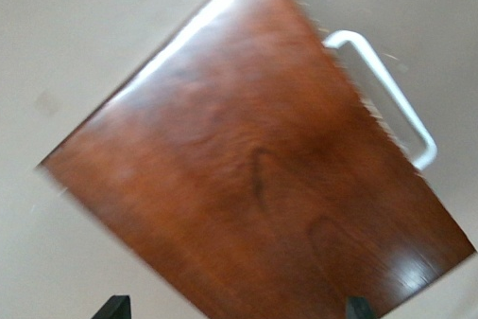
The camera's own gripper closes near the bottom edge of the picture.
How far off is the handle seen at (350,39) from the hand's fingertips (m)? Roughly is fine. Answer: Approximately 0.42 m
